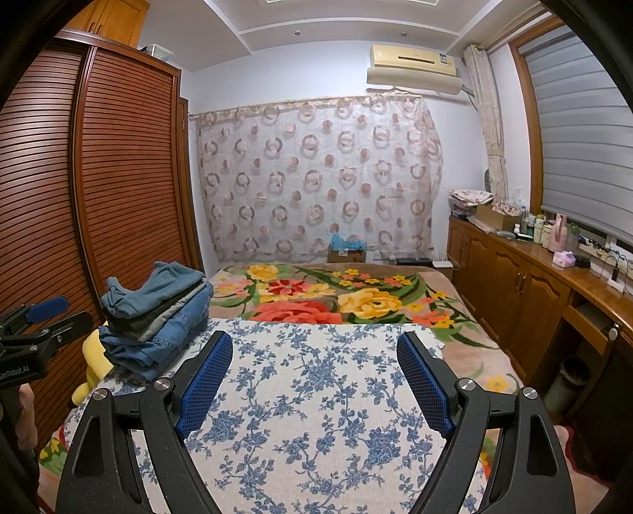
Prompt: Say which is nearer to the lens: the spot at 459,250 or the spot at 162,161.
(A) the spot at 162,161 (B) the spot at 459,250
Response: A

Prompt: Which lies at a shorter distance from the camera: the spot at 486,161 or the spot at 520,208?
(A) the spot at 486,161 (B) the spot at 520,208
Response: B

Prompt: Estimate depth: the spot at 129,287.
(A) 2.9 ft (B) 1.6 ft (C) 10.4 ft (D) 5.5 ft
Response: A

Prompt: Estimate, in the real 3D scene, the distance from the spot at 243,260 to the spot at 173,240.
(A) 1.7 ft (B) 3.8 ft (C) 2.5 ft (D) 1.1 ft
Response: B

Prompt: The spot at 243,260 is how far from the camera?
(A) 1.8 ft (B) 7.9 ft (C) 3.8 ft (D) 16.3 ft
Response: B

